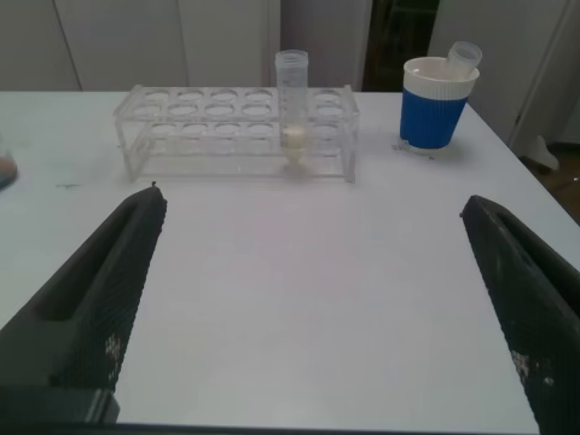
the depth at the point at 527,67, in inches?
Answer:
55.7 in
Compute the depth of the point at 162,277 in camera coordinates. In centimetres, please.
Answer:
30.8 cm
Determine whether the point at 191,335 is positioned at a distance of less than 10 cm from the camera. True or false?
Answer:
false
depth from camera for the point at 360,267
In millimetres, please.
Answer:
320 mm
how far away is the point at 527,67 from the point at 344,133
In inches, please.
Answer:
53.8 in
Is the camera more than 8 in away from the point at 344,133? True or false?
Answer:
true
